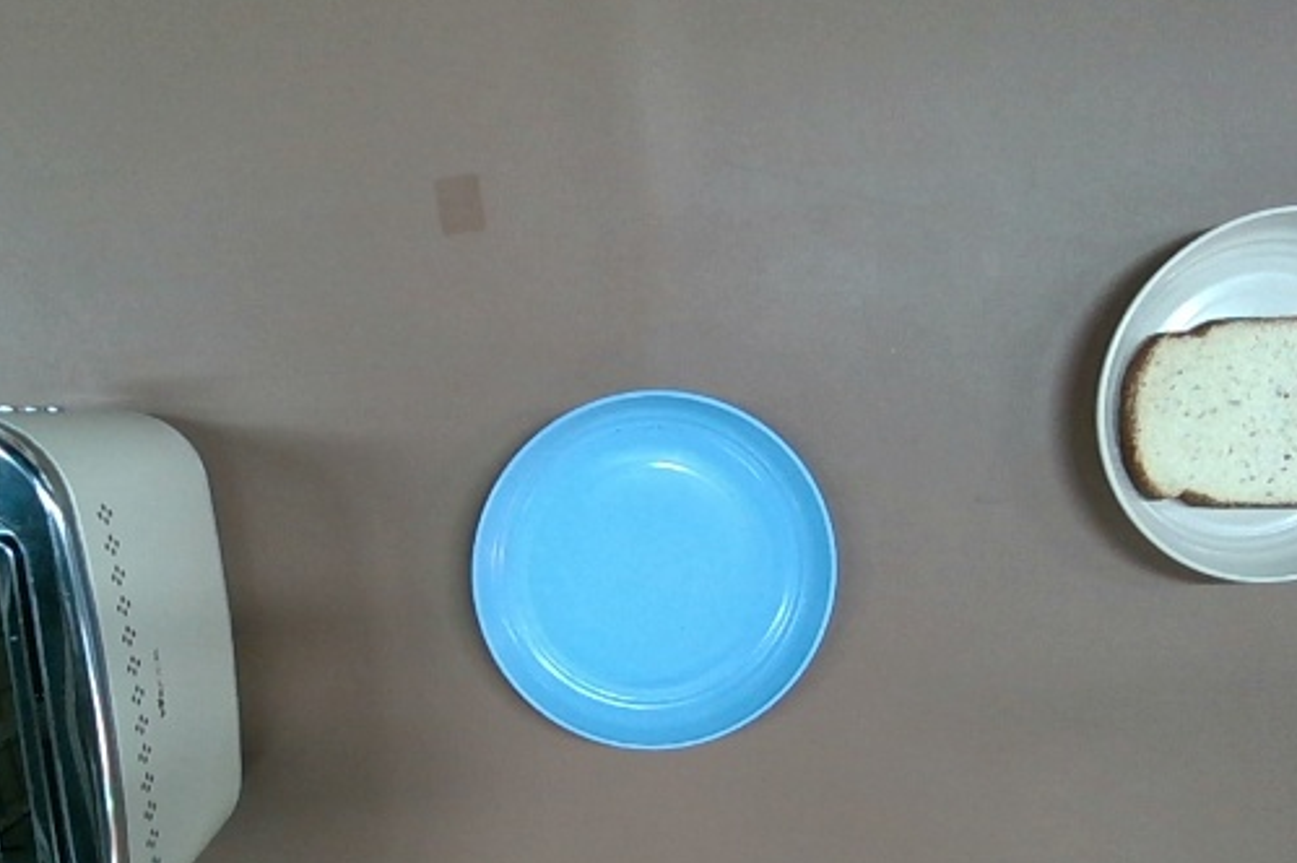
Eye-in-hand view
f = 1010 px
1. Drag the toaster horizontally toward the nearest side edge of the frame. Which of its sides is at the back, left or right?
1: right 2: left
1
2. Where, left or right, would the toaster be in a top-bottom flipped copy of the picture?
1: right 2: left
2
